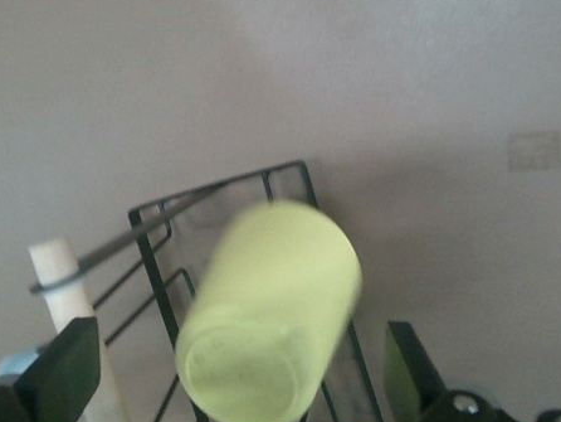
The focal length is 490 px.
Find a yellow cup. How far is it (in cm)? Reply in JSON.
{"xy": [271, 310], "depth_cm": 18.5}
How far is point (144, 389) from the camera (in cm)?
36.9
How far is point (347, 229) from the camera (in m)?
0.324
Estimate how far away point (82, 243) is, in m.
0.366
